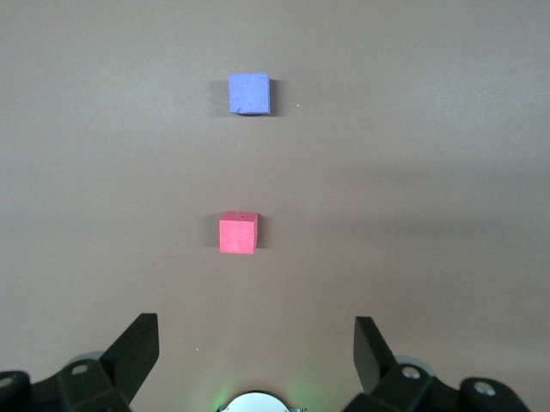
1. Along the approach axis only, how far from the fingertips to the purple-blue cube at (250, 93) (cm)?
37.6cm.
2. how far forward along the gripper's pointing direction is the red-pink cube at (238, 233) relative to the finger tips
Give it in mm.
Close to 410mm.
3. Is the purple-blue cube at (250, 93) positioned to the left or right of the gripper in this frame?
It's left for the purple-blue cube at (250, 93).
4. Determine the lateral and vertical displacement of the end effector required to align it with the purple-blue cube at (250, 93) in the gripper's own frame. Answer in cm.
Move the gripper 3.3cm to the left and 21.2cm up.
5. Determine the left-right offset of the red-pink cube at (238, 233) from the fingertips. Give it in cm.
About 5.8cm to the left.
